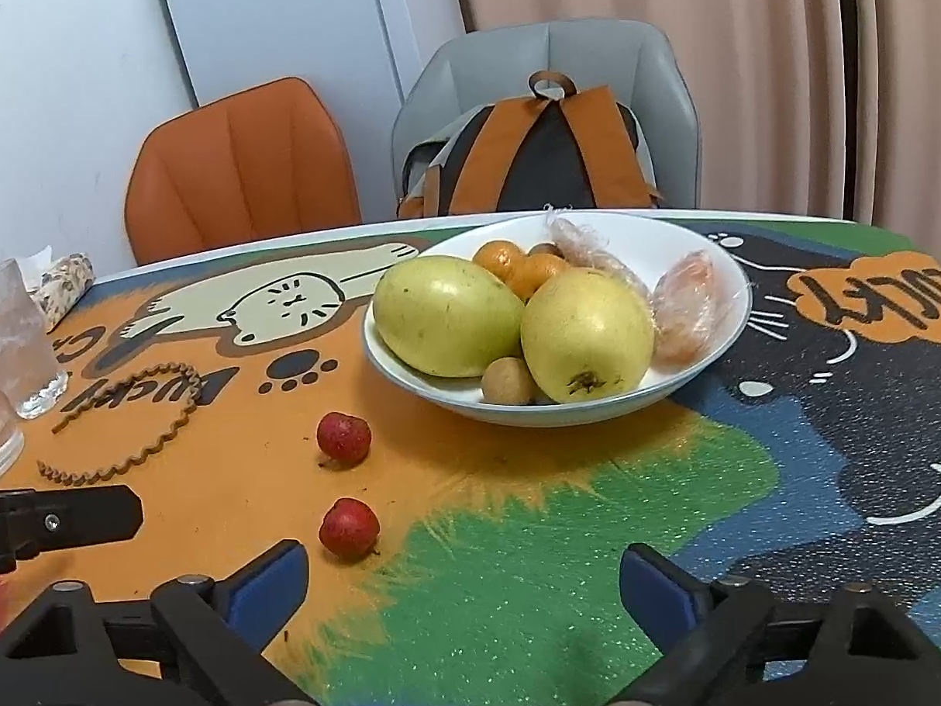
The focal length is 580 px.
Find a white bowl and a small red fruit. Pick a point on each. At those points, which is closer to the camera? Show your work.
White bowl: pixel (649, 246), depth ≈ 33.9 cm
Small red fruit: pixel (349, 533), depth ≈ 22.6 cm
Comparison: 22.6 < 33.9
Closer to the camera: small red fruit
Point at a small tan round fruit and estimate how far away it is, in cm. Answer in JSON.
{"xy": [508, 382], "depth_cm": 26.2}
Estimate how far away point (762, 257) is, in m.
0.37
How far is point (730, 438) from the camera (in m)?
0.24
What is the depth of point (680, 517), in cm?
21.8
